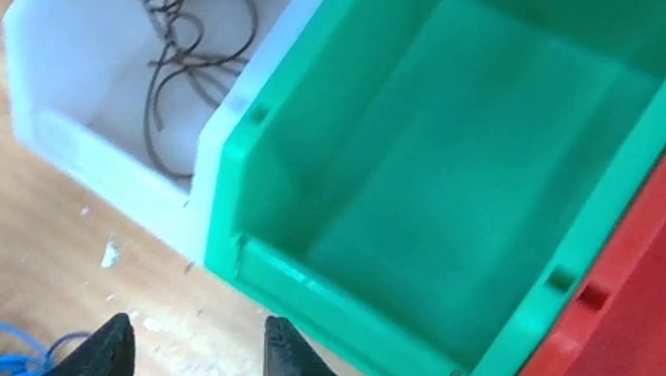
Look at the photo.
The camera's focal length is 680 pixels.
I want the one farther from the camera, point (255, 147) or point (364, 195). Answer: point (364, 195)
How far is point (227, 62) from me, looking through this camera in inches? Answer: 13.3 inches
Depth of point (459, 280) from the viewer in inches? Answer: 11.4 inches
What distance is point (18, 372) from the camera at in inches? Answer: 11.9 inches
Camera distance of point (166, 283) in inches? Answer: 12.2 inches
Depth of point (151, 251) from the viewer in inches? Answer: 12.5 inches
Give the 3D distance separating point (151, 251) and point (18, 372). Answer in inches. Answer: 3.4 inches
